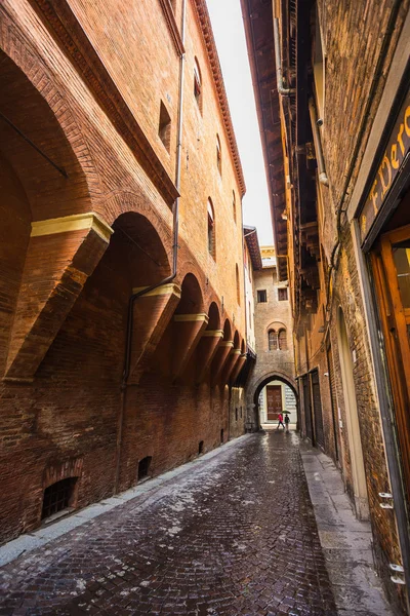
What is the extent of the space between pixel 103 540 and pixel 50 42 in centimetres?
575

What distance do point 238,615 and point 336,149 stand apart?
4225 mm

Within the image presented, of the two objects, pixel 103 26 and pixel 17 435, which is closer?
pixel 17 435

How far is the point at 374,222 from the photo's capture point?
7.72 ft

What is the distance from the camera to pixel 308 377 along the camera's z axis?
14875 mm

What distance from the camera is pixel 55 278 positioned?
165 inches

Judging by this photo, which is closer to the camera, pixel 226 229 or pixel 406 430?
pixel 406 430

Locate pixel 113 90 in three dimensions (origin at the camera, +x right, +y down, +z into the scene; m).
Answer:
(-1.30, -3.07, 4.88)

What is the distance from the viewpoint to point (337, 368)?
21.4 feet

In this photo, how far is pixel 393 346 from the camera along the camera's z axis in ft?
7.93

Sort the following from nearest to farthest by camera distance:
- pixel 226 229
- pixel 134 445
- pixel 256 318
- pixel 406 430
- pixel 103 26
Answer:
pixel 406 430 → pixel 103 26 → pixel 134 445 → pixel 226 229 → pixel 256 318

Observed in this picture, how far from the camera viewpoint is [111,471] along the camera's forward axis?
616 cm

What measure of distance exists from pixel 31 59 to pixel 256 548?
18.7 ft

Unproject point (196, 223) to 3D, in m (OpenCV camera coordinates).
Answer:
(-0.24, -2.35, 9.55)

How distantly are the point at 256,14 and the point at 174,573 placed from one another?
10922 millimetres

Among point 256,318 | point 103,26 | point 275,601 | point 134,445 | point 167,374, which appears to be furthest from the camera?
point 256,318

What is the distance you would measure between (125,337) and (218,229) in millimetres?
7389

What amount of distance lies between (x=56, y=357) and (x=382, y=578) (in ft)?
14.7

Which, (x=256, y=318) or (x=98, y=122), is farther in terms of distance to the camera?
(x=256, y=318)

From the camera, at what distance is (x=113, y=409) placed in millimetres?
6352

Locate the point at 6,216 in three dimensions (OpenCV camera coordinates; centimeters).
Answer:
(-249, -115, 432)

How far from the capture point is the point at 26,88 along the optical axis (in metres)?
3.45

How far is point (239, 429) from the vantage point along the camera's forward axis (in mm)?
19359
